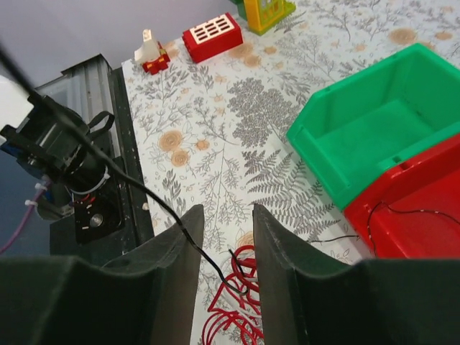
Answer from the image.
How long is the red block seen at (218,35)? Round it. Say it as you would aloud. Ten centimetres.
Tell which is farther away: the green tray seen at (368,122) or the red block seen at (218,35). The red block.
